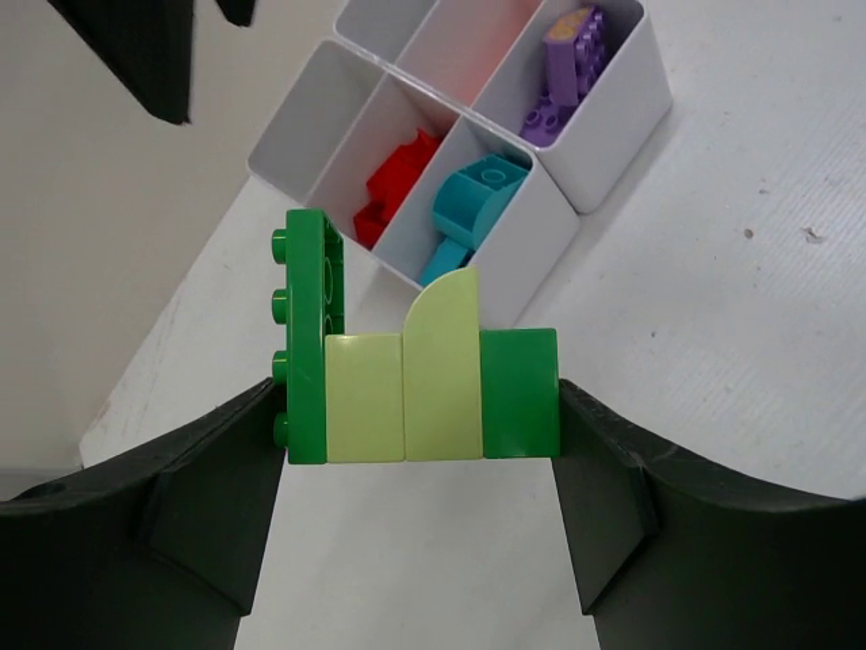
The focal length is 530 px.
<question>Which side edge of the image is the green brick at x=518, y=358 not nearer to than the yellow-green brick at x=361, y=364, left or right?</question>
<answer>left</answer>
<question>If this photo were rotated a full 360 degrees, would the yellow-green brick at x=361, y=364 end up to the left or right of the green brick at x=518, y=358?</question>
<answer>left</answer>
